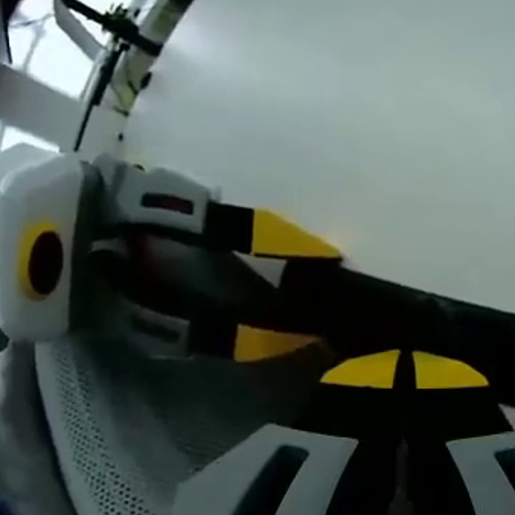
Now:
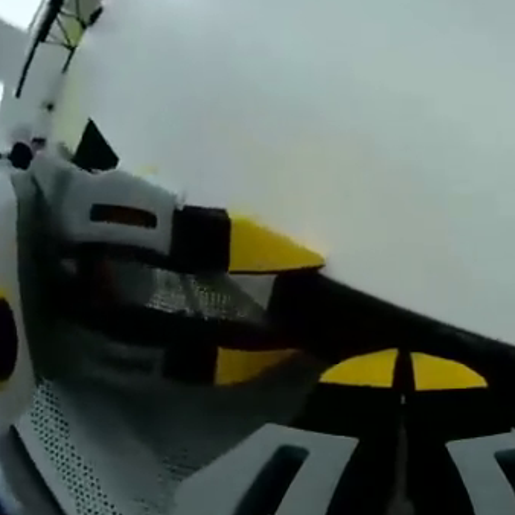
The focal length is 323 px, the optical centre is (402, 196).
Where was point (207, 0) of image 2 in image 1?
[243, 59]
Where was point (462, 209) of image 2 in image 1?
[456, 197]
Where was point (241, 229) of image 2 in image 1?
[264, 218]
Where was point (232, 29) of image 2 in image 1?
[264, 80]
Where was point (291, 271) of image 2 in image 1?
[311, 259]
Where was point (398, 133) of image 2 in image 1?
[398, 141]
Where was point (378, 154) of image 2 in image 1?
[382, 162]
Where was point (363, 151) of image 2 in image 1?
[370, 161]
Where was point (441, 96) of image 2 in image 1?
[431, 105]
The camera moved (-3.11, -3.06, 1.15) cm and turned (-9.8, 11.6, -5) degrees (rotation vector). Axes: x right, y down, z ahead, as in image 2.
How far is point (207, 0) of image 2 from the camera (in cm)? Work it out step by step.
Match in image 1: (243, 59)
Lens distortion: too large to triangulate
Depth ≈ 21.0 cm
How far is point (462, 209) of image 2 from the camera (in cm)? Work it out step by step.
Match in image 1: (456, 197)
Lens distortion: small
Corrected for the turn = (456, 197) rotated by (9.8, -11.6, 5) degrees = (392, 143)
Disparity in x = 392 − 462 = -70 px
Pixels from centre = 392 − 402 = -10 px
Depth = (focal length × move right − pixels from centre × move ahead) / disparity = (323 × (-3.11) − (-10) × 1.15) / (-70) = (-1004.53 − (-11.5)) / (-70) = -993.03 / (-70) = 14.2 cm
